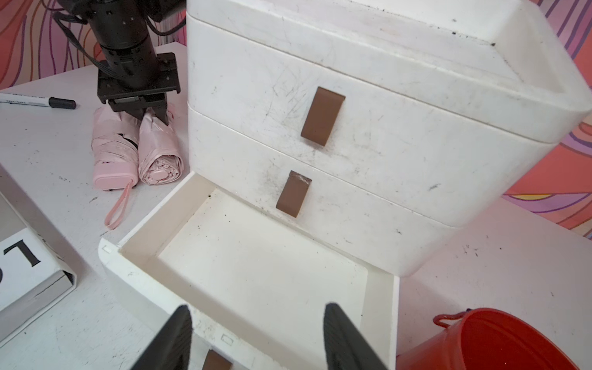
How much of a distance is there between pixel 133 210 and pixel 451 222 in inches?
13.73

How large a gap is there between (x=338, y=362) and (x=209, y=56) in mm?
209

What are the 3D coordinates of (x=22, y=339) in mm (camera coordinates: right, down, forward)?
(-244, 130, 208)

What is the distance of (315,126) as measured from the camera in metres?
0.200

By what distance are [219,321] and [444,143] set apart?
0.252m

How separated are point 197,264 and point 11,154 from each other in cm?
31.8

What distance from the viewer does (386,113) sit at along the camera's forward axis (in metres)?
0.188

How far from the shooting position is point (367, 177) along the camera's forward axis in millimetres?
223

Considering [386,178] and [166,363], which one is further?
[386,178]

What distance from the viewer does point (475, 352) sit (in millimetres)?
263

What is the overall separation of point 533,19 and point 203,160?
32.1 centimetres

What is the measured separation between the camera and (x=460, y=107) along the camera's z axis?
17.4 cm

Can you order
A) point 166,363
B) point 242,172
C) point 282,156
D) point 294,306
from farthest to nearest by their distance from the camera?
point 294,306, point 242,172, point 282,156, point 166,363

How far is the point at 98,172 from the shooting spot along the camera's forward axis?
0.315 metres

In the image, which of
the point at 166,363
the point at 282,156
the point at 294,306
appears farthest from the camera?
the point at 294,306

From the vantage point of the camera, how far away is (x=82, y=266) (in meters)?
0.261

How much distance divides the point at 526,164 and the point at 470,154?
0.030m

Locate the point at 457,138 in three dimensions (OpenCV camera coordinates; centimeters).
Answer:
(10.3, -2.9, 18.5)

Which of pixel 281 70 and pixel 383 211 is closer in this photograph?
pixel 281 70

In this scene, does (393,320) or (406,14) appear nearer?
(393,320)

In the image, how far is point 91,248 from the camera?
276 mm

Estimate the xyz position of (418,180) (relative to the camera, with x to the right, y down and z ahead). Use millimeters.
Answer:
(89, -4, 211)

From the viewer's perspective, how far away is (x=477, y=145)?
184 millimetres
